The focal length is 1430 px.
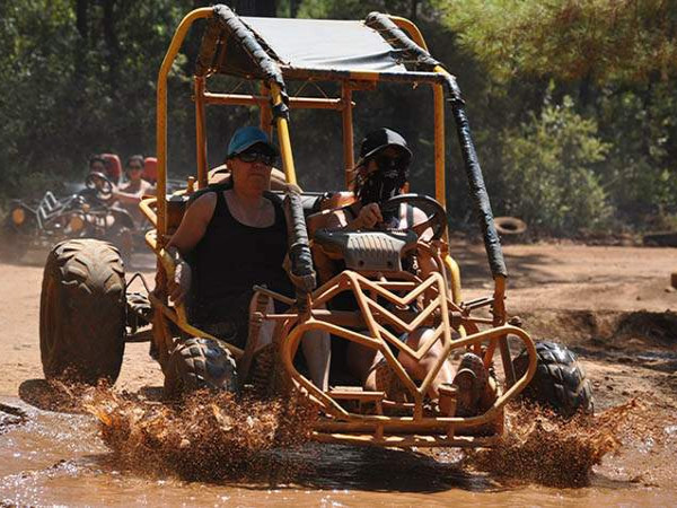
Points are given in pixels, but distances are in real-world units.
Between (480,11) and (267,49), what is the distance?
8.65 metres

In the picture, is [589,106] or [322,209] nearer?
[322,209]

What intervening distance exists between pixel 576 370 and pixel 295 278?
58.1 inches

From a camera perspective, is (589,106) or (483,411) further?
(589,106)

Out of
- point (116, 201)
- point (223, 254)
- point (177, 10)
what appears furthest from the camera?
point (177, 10)

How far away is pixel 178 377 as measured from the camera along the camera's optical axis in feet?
20.4

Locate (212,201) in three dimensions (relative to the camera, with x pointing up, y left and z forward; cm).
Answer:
(27, 64, 728)

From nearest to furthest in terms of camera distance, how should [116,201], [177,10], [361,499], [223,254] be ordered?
[361,499], [223,254], [116,201], [177,10]

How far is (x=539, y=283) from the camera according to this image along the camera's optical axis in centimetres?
1669

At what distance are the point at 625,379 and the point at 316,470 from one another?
3.65m

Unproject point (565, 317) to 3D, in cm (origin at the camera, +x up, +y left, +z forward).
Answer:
(-55, -197, 1243)

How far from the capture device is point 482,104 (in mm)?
23101

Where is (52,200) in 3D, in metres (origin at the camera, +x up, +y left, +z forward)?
(0.69, 3.69, 18.39)

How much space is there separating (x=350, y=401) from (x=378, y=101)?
1576 centimetres

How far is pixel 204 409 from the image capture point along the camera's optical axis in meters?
6.00

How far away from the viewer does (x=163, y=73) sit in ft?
24.5

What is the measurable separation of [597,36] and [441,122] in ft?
23.1

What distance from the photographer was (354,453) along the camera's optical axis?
700 cm

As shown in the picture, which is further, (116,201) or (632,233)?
(632,233)

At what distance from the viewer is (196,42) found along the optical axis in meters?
22.9

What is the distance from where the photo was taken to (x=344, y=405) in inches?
252

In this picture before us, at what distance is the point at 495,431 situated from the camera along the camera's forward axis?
615 centimetres

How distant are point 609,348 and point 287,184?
221 inches
